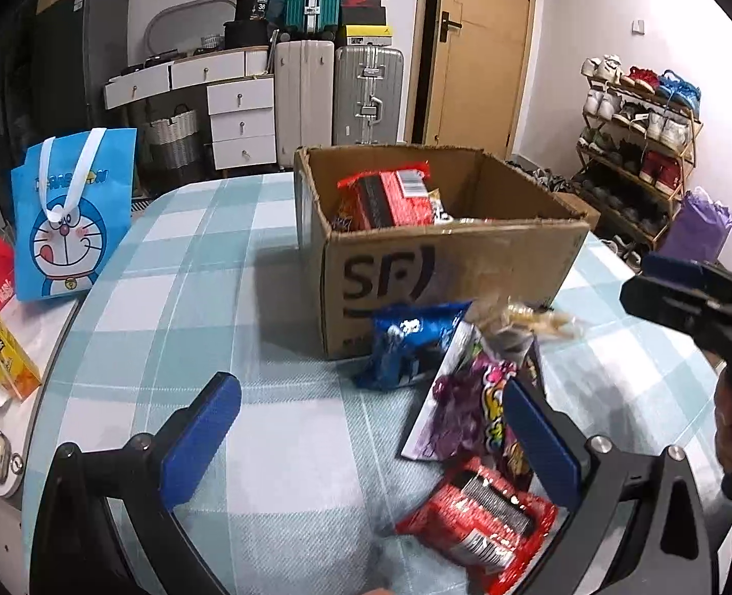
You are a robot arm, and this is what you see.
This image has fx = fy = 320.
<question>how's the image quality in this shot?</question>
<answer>it's evenly lit indoors and fairly clear, though a bit soft and grainy.</answer>
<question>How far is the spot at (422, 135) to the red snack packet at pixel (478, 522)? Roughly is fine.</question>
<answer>218 cm</answer>
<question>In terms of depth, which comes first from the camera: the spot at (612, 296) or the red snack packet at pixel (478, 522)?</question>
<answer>the red snack packet at pixel (478, 522)</answer>
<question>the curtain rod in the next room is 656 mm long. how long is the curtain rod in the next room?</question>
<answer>656 mm</answer>
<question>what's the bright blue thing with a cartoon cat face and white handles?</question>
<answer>it's a doraemon gift bag.</answer>
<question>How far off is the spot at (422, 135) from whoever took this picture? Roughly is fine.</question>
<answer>190 cm</answer>
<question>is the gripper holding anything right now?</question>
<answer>no, its jaws are open</answer>
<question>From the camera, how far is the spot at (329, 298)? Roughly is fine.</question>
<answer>17 cm</answer>
